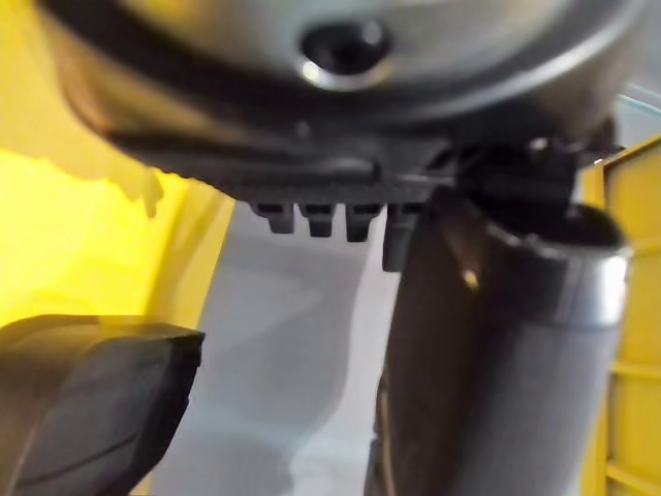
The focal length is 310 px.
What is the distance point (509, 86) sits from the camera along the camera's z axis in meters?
0.04

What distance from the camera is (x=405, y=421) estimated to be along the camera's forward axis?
6.2cm

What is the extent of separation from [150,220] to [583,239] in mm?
281

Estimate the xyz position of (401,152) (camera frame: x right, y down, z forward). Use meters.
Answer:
(0.010, -0.019, 0.051)

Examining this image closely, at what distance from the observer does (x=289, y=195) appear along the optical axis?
71 mm

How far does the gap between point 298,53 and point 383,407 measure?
2.77 inches

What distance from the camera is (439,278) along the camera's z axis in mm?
53

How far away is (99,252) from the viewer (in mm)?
195

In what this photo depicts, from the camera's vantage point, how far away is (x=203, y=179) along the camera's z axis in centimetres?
6.3

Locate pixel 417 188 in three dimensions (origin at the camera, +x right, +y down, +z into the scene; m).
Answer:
(0.015, -0.015, 0.061)

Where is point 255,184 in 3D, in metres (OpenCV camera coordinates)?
(-0.018, -0.017, 0.064)

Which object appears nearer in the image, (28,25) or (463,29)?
(463,29)

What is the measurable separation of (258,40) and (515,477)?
7.5cm

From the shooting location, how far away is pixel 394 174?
0.184 ft

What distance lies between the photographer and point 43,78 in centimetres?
12.7

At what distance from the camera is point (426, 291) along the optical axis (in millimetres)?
56

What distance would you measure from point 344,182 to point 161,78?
33mm

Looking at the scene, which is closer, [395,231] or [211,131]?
[211,131]

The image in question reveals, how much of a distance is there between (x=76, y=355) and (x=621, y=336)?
0.52 meters
